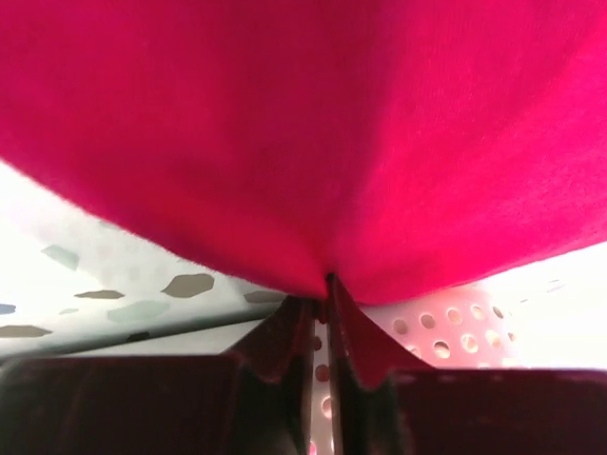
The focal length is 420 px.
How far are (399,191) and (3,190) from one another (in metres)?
0.083

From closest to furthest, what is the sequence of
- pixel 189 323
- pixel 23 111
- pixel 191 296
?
pixel 23 111 → pixel 191 296 → pixel 189 323

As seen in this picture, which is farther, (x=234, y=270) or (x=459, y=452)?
(x=234, y=270)

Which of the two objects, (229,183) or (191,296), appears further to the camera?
(191,296)

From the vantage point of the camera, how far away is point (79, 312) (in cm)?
14.0

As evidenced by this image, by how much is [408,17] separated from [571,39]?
1.38 inches

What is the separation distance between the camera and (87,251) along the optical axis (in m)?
0.106

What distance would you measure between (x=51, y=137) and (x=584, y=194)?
136 millimetres

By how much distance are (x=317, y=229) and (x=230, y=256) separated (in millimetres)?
24

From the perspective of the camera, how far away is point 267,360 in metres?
0.073

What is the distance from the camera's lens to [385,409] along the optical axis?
3.7 cm

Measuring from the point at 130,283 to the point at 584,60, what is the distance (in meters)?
0.129

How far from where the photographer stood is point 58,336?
0.519ft

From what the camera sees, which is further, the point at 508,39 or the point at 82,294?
the point at 82,294

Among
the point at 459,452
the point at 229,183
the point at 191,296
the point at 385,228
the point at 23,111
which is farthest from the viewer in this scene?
the point at 191,296

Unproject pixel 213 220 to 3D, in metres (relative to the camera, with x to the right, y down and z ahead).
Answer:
(-0.021, -0.002, 0.099)

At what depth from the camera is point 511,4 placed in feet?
0.223

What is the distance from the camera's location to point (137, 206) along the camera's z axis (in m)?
0.090

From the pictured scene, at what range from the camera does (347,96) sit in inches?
3.03

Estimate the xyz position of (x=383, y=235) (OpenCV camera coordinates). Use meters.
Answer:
(0.023, 0.002, 0.118)

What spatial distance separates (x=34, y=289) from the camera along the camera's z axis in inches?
4.71

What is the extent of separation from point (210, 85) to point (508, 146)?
7.1cm

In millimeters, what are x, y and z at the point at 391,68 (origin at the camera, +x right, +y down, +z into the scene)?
(16, -29, 74)
